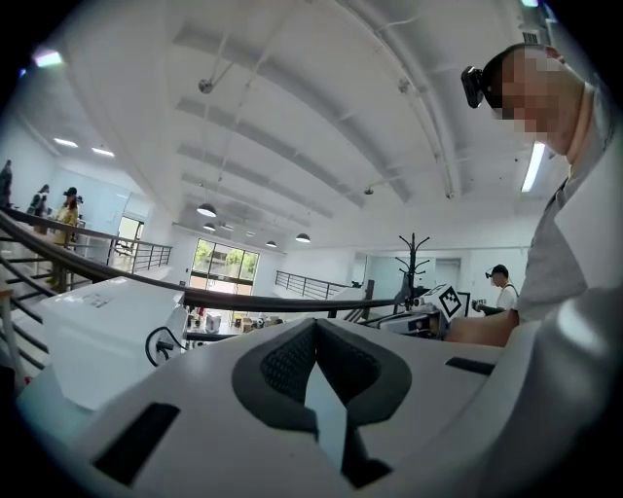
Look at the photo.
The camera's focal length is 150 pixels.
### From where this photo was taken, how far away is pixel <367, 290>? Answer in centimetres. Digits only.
410

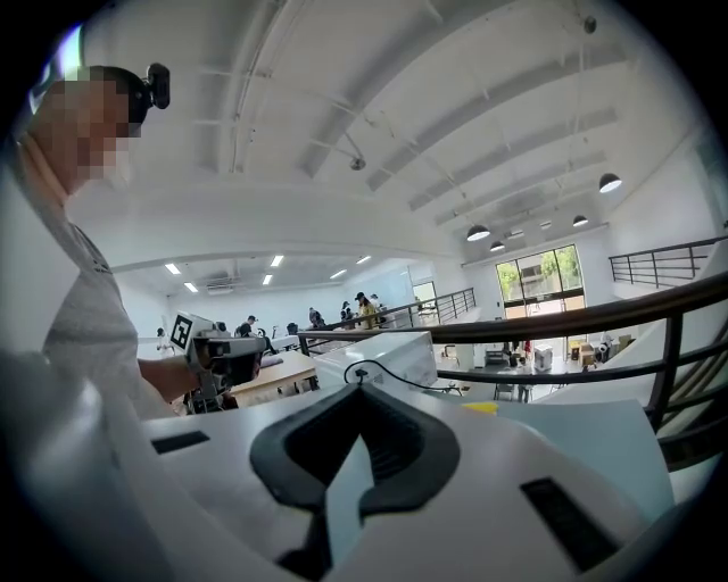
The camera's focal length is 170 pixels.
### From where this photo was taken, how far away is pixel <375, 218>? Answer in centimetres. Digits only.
345

